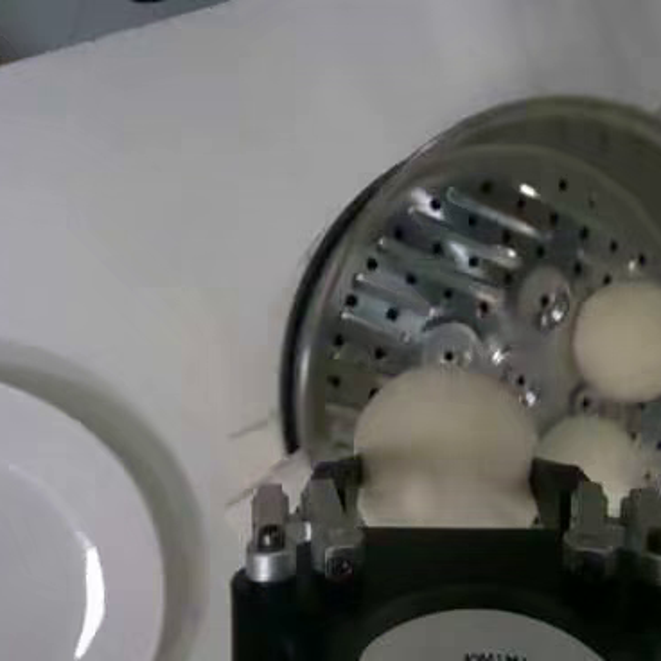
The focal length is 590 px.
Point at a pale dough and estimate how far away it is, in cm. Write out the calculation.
Location: (633, 333)
Edge pixels: (632, 282), (632, 401)
Apparent size = 401 - 282 = 119 px
Real size ~ 7.3 cm
Distance from the camera = focal length * real size / apparent size = 590 * 7.3 / 119 = 36.2 cm
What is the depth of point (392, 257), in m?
0.336
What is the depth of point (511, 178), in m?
0.360
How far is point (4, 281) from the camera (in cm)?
39.7
